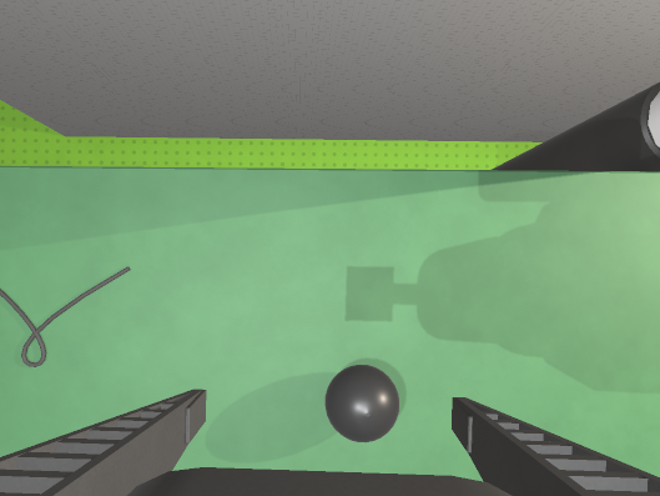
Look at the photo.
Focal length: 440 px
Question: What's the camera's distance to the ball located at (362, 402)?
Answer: It's roughly 36cm from the lens.

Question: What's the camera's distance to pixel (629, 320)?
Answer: It's roughly 45cm from the lens.

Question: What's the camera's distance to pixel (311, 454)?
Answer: It's roughly 42cm from the lens.

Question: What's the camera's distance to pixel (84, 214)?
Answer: It's roughly 41cm from the lens.

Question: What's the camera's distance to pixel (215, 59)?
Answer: It's roughly 83cm from the lens.

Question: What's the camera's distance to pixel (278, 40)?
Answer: It's roughly 76cm from the lens.

